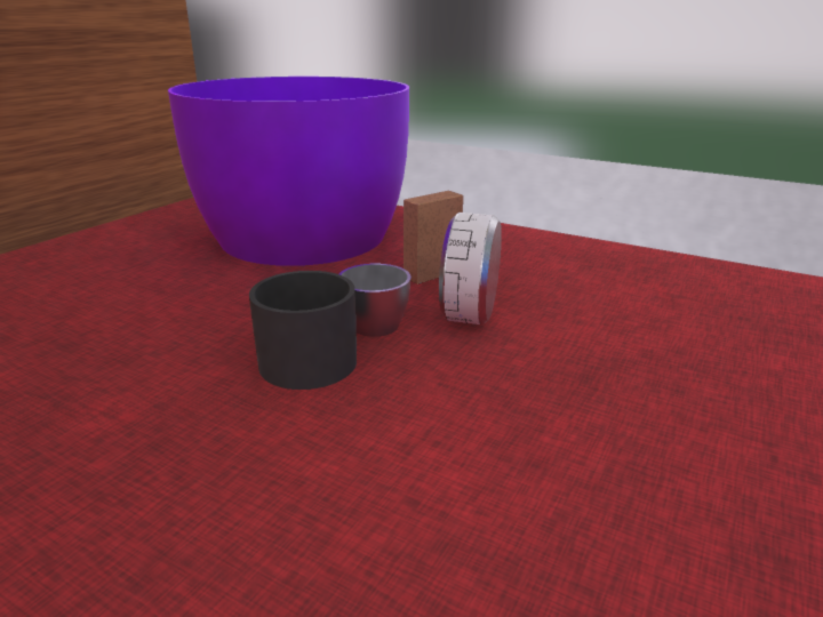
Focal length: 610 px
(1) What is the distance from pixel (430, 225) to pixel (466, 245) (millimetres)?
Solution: 108
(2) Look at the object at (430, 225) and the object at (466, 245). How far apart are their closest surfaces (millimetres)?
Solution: 41
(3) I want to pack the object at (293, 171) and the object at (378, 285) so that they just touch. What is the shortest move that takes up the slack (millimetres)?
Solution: 97
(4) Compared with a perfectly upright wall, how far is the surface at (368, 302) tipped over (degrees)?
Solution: 5
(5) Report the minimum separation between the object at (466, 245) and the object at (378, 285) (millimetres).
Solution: 23
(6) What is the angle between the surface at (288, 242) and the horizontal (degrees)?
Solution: 71
